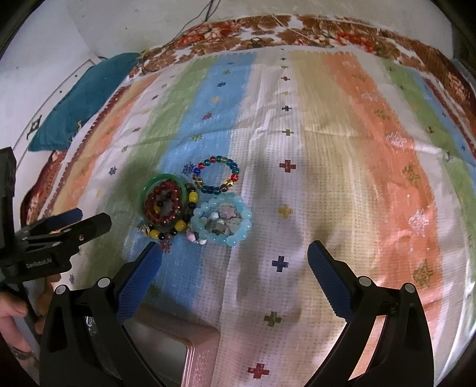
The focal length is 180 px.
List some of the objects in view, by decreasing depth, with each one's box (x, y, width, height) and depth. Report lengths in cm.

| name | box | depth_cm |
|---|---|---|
| green bangle | [140, 174, 48, 38] | 25.0 |
| multicolored bead bracelet | [193, 155, 47, 40] | 22.6 |
| multicolored bead bracelet | [139, 174, 59, 67] | 22.5 |
| light blue bead bracelet | [190, 193, 63, 54] | 20.6 |
| multicolored bead bracelet | [187, 193, 65, 54] | 20.4 |

